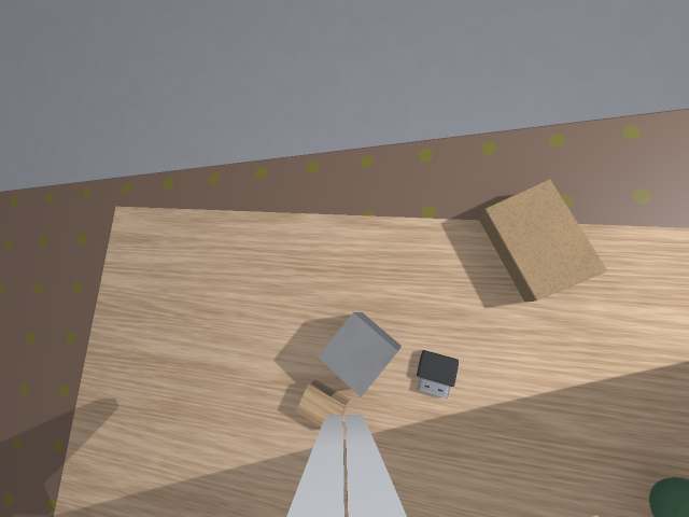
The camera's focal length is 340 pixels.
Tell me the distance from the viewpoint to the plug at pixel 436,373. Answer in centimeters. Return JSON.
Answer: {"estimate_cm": 29.8}
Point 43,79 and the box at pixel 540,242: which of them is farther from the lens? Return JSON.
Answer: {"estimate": "point 43,79"}
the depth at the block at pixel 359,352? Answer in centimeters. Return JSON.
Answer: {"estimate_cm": 27.8}
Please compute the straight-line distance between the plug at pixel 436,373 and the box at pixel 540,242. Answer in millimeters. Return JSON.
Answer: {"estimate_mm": 139}
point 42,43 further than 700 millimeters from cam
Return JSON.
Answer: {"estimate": true}
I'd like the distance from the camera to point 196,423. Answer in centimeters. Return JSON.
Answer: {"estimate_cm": 35.0}
